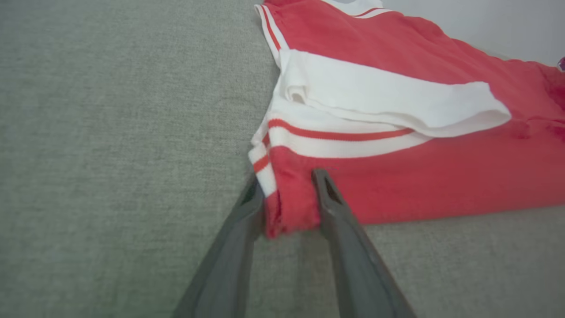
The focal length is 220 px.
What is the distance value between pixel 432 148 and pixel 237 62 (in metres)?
0.14

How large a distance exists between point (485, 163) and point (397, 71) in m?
0.09

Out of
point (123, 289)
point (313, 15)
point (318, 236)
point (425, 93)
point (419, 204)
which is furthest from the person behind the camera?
point (313, 15)

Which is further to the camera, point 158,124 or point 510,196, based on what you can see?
point 510,196

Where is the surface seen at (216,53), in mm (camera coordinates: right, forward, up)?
(-45, 139, 76)

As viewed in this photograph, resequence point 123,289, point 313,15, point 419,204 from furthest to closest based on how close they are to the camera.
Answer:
1. point 313,15
2. point 419,204
3. point 123,289

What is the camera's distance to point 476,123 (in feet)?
0.40

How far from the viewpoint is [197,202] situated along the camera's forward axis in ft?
0.29

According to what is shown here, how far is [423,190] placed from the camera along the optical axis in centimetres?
12.2

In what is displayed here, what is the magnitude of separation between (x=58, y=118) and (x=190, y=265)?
0.306 ft

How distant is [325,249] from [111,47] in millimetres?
167

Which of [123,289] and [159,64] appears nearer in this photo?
[123,289]

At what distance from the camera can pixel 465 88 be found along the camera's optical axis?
135 millimetres

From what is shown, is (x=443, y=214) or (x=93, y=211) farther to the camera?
(x=443, y=214)

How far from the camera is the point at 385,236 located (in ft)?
0.34

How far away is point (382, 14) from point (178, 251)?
0.31m

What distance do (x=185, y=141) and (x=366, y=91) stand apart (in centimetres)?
11.0

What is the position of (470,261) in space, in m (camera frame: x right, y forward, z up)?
(0.099, 0.109, -0.050)

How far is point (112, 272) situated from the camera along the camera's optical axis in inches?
2.83

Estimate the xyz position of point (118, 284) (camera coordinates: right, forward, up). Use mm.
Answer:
(-58, 71, -41)

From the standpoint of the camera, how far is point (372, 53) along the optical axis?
0.561 ft

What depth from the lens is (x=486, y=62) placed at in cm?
23.4

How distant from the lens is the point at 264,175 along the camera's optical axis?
3.81 inches
